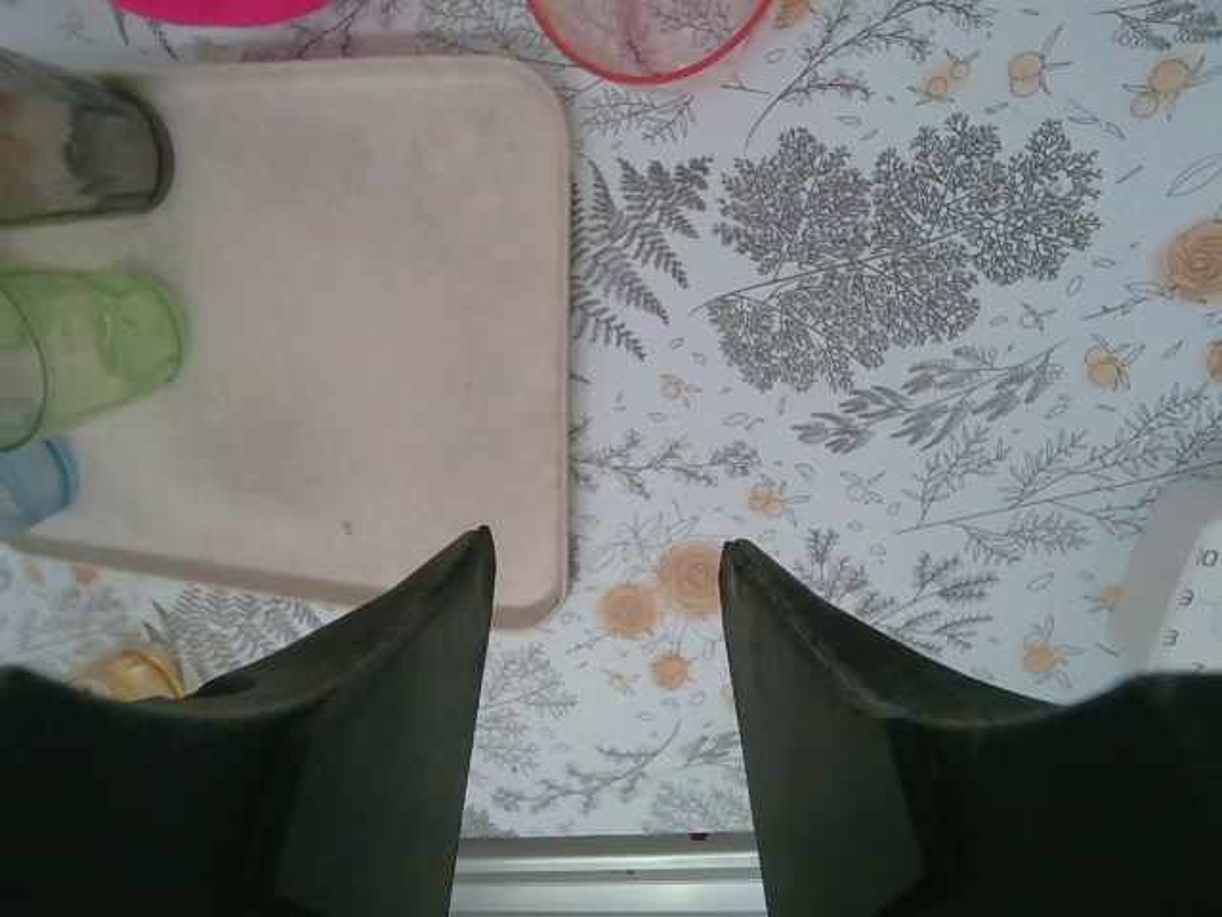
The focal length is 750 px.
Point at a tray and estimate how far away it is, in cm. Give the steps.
Location: (358, 234)
Edge pixels: (284, 63), (284, 595)
Apparent size = 595 - 63 = 532 px
Real size ≈ 27.6 cm
Distance = focal length * real size / apparent size = 750 * 27.6 / 532 = 38.9 cm
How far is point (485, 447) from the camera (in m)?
0.371
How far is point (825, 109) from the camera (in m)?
0.296
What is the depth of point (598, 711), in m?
0.402
